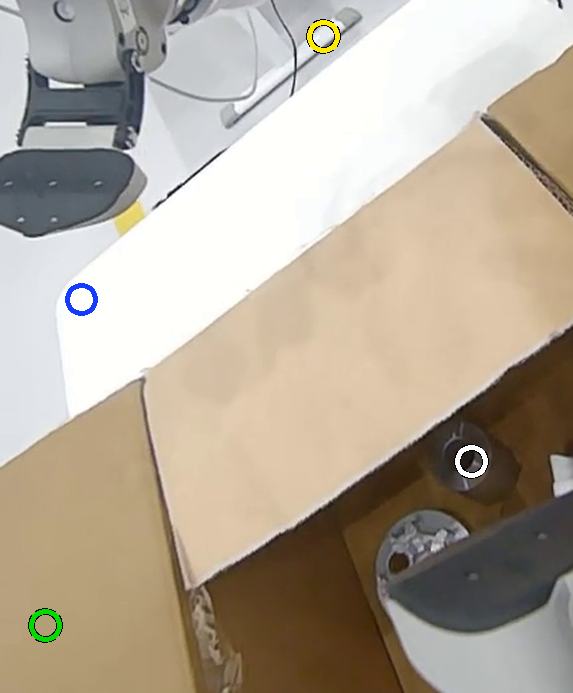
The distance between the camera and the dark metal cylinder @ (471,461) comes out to 0.367 m.
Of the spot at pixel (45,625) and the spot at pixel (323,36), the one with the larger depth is the spot at pixel (323,36).
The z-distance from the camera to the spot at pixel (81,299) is 0.723 m.
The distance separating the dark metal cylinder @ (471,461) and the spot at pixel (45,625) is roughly 0.223 m.
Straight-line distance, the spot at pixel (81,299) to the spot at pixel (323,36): 1.334 m.
